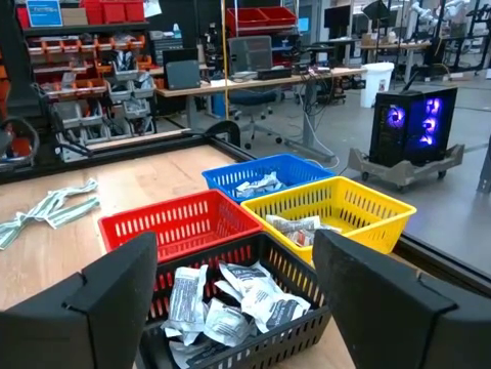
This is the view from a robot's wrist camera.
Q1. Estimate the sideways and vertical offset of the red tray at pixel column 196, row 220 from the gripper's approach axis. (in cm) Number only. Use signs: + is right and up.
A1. [-1.7, -13.2]

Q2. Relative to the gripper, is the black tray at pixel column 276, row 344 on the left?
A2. no

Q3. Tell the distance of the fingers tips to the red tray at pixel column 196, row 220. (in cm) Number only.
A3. 31.4

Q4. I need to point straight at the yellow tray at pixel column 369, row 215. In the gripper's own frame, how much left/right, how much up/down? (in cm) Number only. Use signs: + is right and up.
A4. [18.6, -11.1]

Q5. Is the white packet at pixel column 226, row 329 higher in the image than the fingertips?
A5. no

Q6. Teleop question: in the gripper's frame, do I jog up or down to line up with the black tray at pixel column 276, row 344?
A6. down

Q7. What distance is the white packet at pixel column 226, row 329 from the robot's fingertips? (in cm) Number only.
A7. 16.9

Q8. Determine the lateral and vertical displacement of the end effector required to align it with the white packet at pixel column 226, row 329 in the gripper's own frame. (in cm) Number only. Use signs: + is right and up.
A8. [0.8, -13.4]

